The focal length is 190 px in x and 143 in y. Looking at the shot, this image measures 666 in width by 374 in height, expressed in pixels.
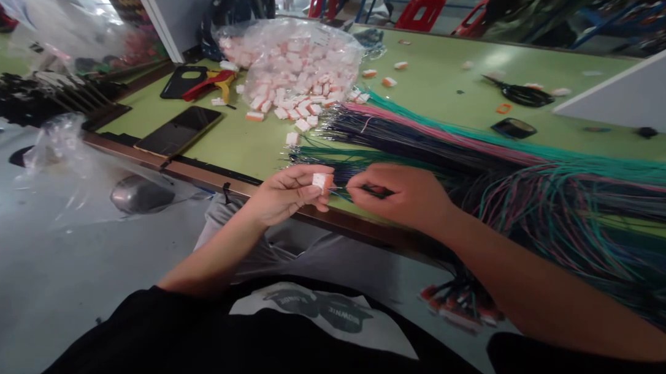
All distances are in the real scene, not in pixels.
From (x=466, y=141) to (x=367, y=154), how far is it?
0.618 ft

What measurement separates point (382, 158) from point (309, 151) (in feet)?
0.406

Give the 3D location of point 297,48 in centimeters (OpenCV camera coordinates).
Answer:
(-7.7, -42.4, 41.4)

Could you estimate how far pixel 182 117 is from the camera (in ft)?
2.371

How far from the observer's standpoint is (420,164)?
36.9 centimetres

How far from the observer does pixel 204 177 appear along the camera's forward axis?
25.6cm

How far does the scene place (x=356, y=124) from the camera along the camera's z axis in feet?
1.252

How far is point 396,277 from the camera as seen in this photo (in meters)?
0.456

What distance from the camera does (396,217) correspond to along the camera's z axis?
0.666ft

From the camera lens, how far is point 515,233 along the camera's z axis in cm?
31.4

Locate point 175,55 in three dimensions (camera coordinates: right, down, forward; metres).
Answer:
(-0.388, -0.442, 0.374)

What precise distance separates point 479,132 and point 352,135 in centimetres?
24.6

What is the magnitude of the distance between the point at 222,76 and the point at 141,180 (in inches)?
15.18

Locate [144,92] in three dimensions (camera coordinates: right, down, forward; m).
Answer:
(-0.415, -0.284, 0.321)

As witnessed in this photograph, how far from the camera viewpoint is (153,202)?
41.7cm

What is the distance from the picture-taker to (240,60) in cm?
37.8
